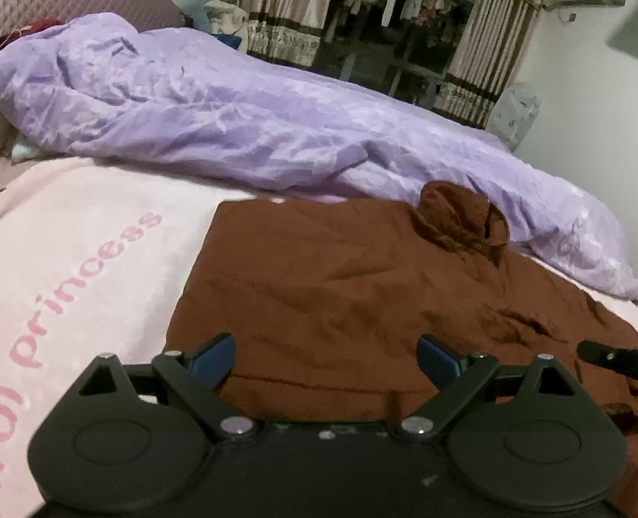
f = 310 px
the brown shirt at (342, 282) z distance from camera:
9.4 inches.
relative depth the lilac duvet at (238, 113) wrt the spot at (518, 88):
-54.3 inches.
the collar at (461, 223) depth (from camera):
13.6 inches.
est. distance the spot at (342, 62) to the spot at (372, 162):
124.6 inches.
